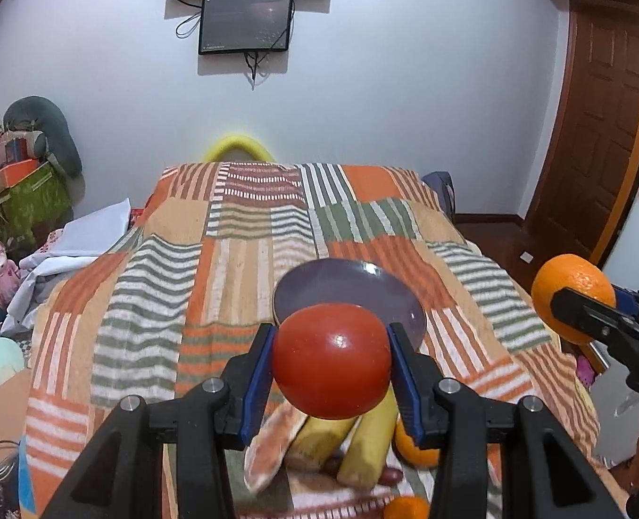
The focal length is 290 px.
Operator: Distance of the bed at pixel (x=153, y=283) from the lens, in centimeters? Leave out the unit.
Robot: 34.9
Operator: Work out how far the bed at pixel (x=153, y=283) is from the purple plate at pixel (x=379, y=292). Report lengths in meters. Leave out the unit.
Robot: 0.314
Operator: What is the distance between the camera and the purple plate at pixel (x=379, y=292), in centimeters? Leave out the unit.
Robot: 39.6
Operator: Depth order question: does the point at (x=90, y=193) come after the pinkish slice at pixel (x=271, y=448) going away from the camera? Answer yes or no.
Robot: Yes
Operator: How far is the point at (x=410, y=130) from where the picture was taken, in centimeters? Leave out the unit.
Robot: 141.1
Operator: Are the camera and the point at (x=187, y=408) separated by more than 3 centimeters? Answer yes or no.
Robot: Yes
